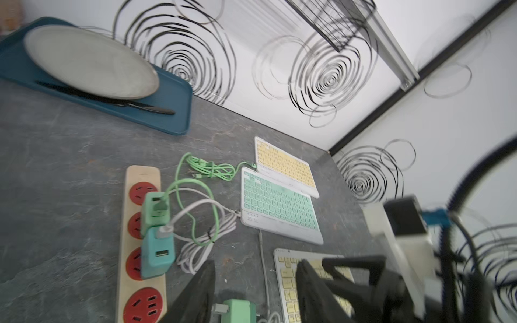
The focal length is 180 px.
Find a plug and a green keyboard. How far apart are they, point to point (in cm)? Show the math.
Plug: pixel (155, 217), depth ≈ 20.7 cm
Green keyboard: pixel (270, 199), depth ≈ 44.0 cm
Offset across the image ≈ 15.1 cm
Depth offset = 44.0 - 20.7 = 23.3 cm
Straight-line distance = sqrt(offset across the image^2 + depth offset^2) = sqrt(15.1^2 + 23.3^2) = 27.8 cm
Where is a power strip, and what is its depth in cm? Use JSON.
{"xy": [148, 305], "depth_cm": 19.7}
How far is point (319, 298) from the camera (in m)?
0.066
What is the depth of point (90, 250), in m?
0.220
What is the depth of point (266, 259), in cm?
34.3
